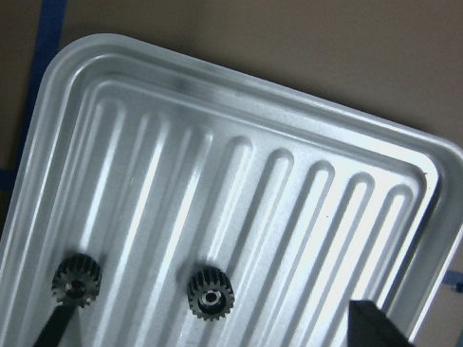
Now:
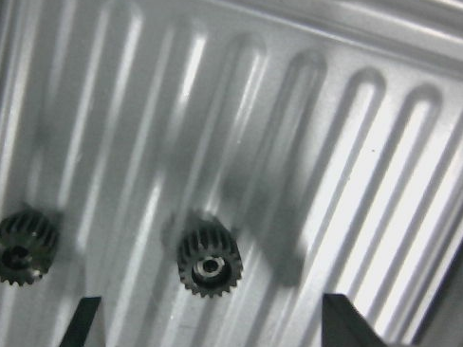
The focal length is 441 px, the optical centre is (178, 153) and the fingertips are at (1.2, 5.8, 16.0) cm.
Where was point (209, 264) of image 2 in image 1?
[210, 296]
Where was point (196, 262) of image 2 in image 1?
[201, 294]
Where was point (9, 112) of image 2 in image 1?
[74, 185]
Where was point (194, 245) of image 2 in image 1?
[199, 281]
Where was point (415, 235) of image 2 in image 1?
[358, 278]
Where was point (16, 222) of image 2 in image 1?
[76, 263]
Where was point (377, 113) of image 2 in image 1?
[329, 191]
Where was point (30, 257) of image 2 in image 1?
[83, 288]
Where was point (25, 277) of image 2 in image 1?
[79, 302]
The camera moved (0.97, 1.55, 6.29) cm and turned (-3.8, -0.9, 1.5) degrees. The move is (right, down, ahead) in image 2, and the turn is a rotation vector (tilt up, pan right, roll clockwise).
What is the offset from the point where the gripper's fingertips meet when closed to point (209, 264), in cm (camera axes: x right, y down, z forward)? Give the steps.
Match in image 1: (210, 296)
Lens distortion: small
Without the rotation = (210, 296) rotated by (3.8, 0.9, -1.5) degrees = (220, 264)
Shift in x = 220 - 209 = 11 px
Pixels from centre = 220 - 178 = 42 px
Depth = (focal length * move right - pixels from centre * move ahead) / shift = (441 * 0.97 - 42 * 6.29) / 11 = (427.77 - 264.18) / 11 = 163.59 / 11 = 14.9 cm
Right of the camera = (x - centre x) * depth / focal length = (209 - 178) * 14.9 / 441 = 1.0 cm
Down from the camera = (y - centre y) * depth / focal length = (264 - 153) * 14.9 / 441 = 3.8 cm
From the fingertips = (right, down, depth) - fingertips = (1.0, 3.8, 14.9) - (1.2, 5.8, 16.0) = (-0.2, -2.0, -1.1) cm
Would the fingertips close on that exact spot? no
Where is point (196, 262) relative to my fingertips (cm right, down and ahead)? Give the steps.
Match in image 1: (201, 294)
Lens distortion: small
Without the rotation = (201, 294) rotated by (3.8, 0.9, -1.5) degrees = (211, 262)
Shift in x = 211 - 196 = 15 px
Pixels from centre = 211 - 178 = 33 px
Depth = (focal length * move right - pixels from centre * move ahead) / shift = (441 * 0.97 - 33 * 6.29) / 15 = (427.77 - 207.57) / 15 = 220.2 / 15 = 14.7 cm
Right of the camera = (x - centre x) * depth / focal length = (196 - 178) * 14.7 / 441 = 0.6 cm
Down from the camera = (y - centre y) * depth / focal length = (262 - 153) * 14.7 / 441 = 3.6 cm
From the fingertips = (right, down, depth) - fingertips = (0.6, 3.6, 14.7) - (1.2, 5.8, 16.0) = (-0.6, -2.2, -1.3) cm
Would the fingertips close on that exact spot? no
